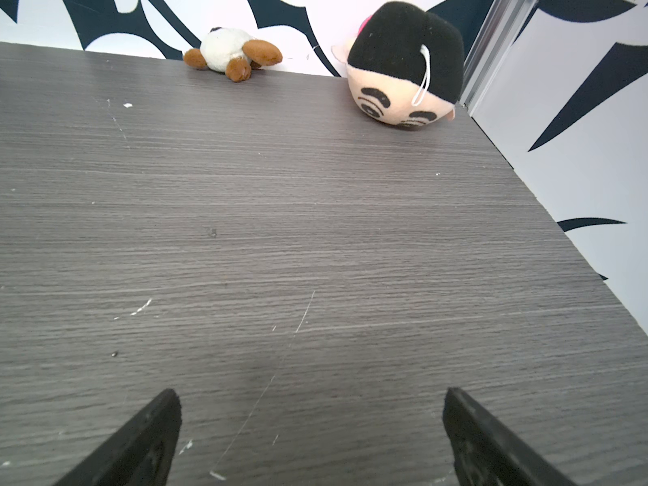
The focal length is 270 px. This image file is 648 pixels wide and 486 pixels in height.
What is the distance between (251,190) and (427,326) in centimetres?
16.1

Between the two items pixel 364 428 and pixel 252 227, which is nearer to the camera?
pixel 364 428

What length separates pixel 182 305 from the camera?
15.5 centimetres

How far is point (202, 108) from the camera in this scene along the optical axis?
28.0 centimetres

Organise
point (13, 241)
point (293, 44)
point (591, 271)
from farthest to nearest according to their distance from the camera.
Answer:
point (293, 44) > point (591, 271) > point (13, 241)

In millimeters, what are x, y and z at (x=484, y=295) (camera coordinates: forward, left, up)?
(198, -114, -35)

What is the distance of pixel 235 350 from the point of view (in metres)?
0.145

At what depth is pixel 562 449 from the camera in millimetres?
145

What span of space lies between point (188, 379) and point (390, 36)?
0.990ft

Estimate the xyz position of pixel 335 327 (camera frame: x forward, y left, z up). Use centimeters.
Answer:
(16.3, -0.6, -4.8)

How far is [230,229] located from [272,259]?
0.127 ft

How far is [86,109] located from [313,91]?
23.7 centimetres

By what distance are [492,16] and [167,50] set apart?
43.9 cm

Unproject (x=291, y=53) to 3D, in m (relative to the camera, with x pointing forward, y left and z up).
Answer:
(0.381, 0.046, 0.249)

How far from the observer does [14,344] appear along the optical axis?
12.9 cm

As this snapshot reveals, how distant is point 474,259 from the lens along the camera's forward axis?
0.713 feet

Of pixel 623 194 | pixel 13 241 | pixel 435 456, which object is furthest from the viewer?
pixel 623 194

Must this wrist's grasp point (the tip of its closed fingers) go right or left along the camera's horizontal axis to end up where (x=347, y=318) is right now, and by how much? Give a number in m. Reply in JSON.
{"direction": "right", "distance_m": 0.019}

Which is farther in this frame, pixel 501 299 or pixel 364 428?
pixel 501 299

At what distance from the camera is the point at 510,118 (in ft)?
1.283

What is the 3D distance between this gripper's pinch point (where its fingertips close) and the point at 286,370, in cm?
5.4

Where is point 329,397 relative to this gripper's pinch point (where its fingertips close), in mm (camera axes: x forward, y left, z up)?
(46, -7, -23)

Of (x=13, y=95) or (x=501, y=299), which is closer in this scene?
(x=501, y=299)

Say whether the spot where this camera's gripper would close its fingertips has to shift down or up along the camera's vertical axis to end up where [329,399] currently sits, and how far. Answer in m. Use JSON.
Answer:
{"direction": "down", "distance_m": 0.024}

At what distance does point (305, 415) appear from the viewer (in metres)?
0.133

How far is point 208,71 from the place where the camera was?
0.329 m

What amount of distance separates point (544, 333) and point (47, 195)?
13.96 inches
